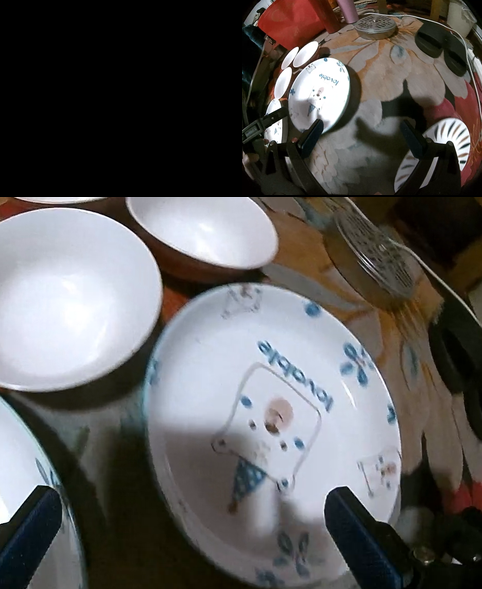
Q: depth of the big bowl at (51,301)
[1] 5.9 inches
[2] 3.0 inches
[3] 0.8 inches
[4] 1.6 inches
A: [1]
Q: Which is the more faraway one, the spot at pixel (403,328) or the spot at pixel (205,429)?
[1] the spot at pixel (403,328)
[2] the spot at pixel (205,429)
A: [1]
Q: So how far away from us is the spot at pixel (396,238) in this picture?
[1] 36.8 inches
[2] 19.3 inches
A: [2]
Q: How far apart are the big bowl at (51,301) and the spot at pixel (431,448) in real space, point to point?
[1] 10.2 inches
[2] 14.5 inches
A: [2]
Q: Need to know if the spot at pixel (196,326) is further from the camera than the spot at pixel (32,412).
[1] Yes
[2] No
A: [1]
